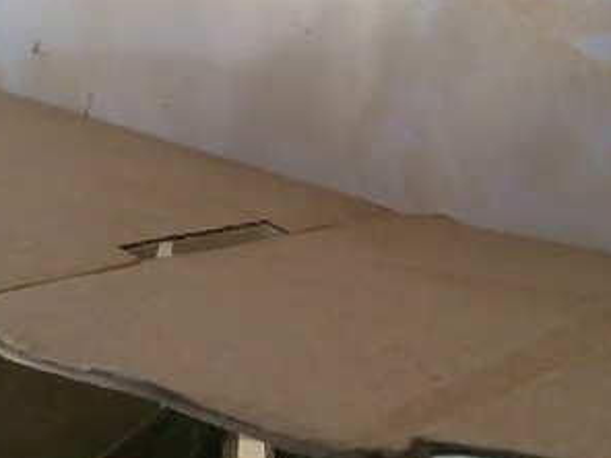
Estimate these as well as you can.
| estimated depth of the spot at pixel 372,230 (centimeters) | 12.8 |
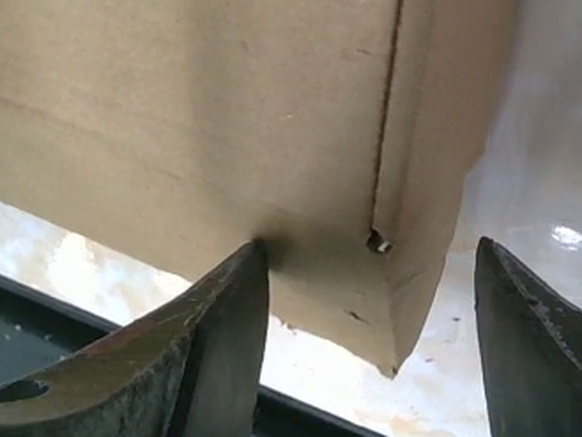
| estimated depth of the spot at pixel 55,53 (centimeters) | 15.0 |
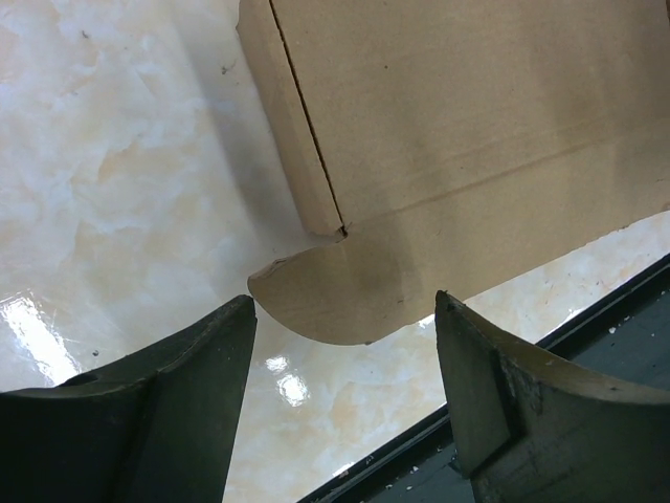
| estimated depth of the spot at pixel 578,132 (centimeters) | 16.9 |
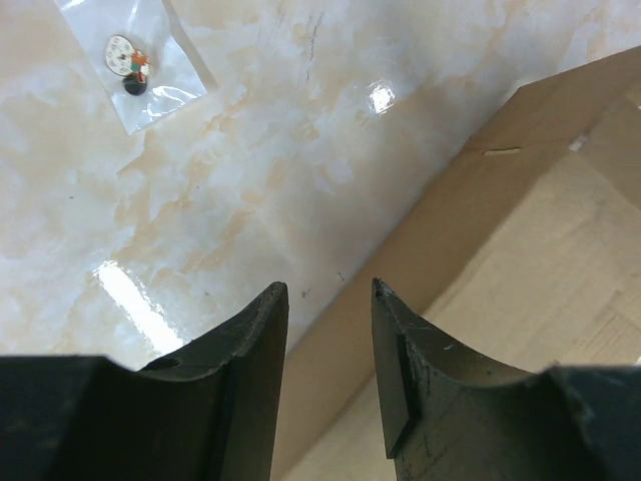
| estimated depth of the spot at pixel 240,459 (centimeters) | 7.6 |
